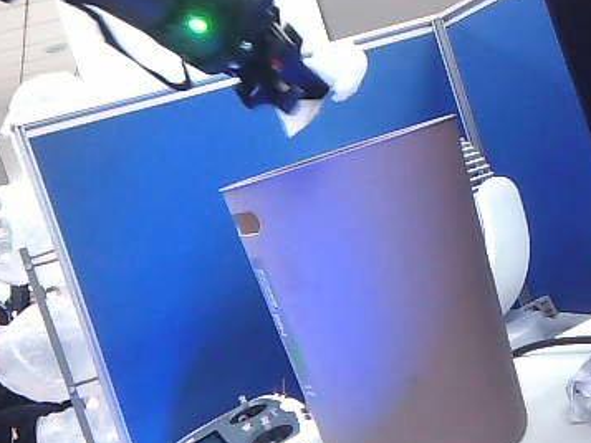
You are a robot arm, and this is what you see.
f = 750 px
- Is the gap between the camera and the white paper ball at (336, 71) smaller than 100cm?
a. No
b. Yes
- b.
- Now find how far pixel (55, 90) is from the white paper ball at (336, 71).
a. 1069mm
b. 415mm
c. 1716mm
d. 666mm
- c.
